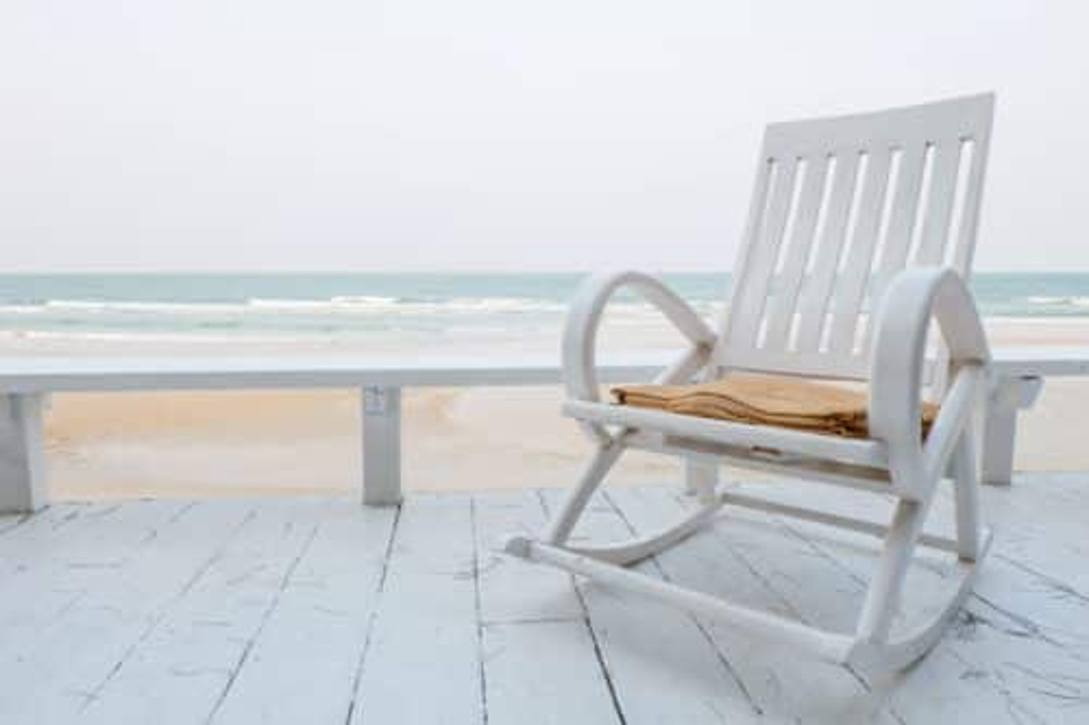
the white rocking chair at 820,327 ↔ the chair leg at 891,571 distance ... 0.6m
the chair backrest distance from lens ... 1.9m
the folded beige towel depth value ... 1.5m
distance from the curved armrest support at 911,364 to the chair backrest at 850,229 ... 0.7m
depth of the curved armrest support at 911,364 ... 1.3m
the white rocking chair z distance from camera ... 1.9m
